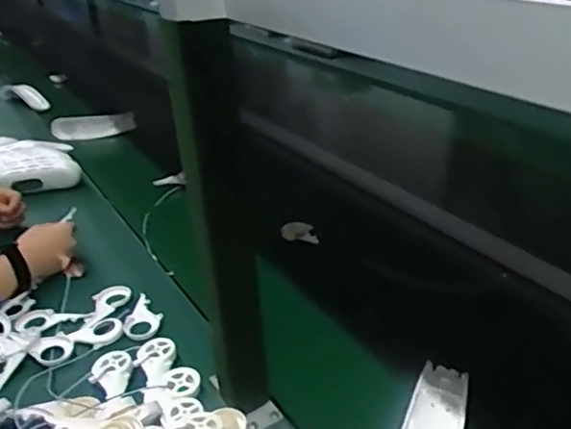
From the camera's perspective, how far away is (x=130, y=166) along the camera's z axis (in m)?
1.573

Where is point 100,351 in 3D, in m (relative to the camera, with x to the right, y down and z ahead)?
(-0.222, 0.164, 0.714)

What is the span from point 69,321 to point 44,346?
58 millimetres

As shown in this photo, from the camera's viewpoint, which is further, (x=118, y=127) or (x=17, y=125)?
(x=17, y=125)

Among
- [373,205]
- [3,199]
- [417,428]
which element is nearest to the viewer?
[417,428]

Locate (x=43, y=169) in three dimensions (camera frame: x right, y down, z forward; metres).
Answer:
(-0.463, -0.086, 1.143)

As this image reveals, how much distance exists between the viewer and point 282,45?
2.224 meters

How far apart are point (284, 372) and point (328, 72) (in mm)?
1593

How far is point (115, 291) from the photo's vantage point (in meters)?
0.830

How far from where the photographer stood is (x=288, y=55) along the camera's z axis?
2.257 metres

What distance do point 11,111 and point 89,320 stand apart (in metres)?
1.113

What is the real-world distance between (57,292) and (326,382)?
400mm

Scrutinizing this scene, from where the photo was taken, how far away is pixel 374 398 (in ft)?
2.510

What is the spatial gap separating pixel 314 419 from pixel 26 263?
0.462 metres

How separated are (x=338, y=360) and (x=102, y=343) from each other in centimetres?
29.9

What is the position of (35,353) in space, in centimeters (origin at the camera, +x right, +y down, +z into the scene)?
(-30.0, 16.7, 71.5)

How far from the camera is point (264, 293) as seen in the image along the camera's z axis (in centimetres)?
76.0

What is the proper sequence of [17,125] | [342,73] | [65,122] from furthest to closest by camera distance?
[342,73], [17,125], [65,122]

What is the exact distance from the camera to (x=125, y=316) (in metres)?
0.781

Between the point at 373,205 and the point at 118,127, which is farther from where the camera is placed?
the point at 118,127

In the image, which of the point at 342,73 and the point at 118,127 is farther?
the point at 342,73

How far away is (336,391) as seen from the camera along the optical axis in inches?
30.20

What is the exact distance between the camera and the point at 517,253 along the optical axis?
0.974m
